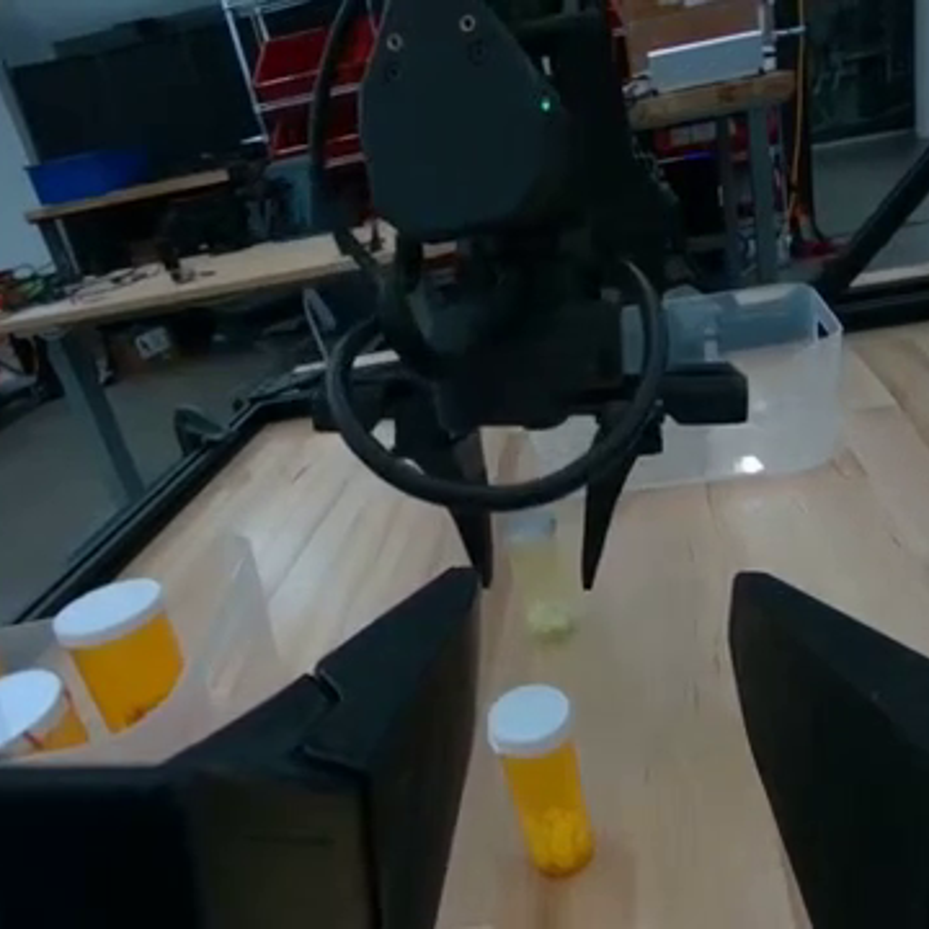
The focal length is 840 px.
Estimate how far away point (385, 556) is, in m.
0.509
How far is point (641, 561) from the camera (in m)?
0.450
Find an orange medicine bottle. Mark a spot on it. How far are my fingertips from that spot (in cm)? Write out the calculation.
Where the fingertips would meet: pixel (623, 618), depth ≈ 11.0 cm
Orange medicine bottle: pixel (530, 713), depth ≈ 26.4 cm
Ahead = object depth - fingertip depth = 26.4 - 11.0 = 15.4 cm
Right of the fingertips ≈ -1.5 cm
Down from the fingertips ≈ 5.7 cm
Straight-line distance = √(ahead² + right² + down²) = √(15.4² + (-1.5)² + 5.7²) = 16.5 cm
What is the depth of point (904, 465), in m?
0.491
